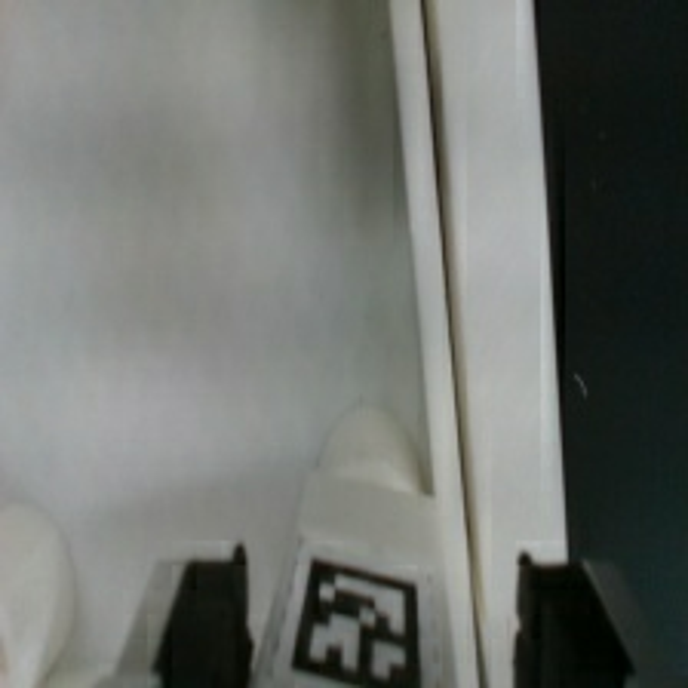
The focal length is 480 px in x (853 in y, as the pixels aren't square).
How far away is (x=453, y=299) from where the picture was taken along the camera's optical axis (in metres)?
0.114

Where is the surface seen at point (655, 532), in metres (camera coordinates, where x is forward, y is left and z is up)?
(0.143, -0.090, -0.032)

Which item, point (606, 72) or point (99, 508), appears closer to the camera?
point (606, 72)

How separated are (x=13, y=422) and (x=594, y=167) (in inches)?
7.11

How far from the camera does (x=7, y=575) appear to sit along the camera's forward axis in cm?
14.3

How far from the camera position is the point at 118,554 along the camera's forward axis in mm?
158

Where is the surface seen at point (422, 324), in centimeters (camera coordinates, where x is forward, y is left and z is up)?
(11.5, -1.7, 0.2)

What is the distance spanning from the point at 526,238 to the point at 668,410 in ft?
0.207

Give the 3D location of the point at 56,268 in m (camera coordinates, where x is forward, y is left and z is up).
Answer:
(0.149, 0.089, 0.012)

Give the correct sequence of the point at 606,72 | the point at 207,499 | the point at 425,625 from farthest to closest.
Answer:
the point at 207,499 > the point at 606,72 > the point at 425,625

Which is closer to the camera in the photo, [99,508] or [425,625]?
[425,625]

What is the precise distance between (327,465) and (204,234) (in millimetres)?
53

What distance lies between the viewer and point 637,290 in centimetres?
13.5

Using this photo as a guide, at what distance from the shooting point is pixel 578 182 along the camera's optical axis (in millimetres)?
133

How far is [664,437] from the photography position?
0.457 ft

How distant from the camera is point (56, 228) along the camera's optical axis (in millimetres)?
147

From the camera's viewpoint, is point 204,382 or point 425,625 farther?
point 204,382

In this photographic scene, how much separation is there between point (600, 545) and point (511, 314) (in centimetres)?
6.2

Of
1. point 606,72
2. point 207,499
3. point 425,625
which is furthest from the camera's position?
point 207,499

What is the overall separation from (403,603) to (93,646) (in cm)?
12.9

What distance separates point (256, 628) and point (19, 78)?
0.118 metres

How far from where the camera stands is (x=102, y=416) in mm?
153

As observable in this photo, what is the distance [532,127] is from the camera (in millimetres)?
107
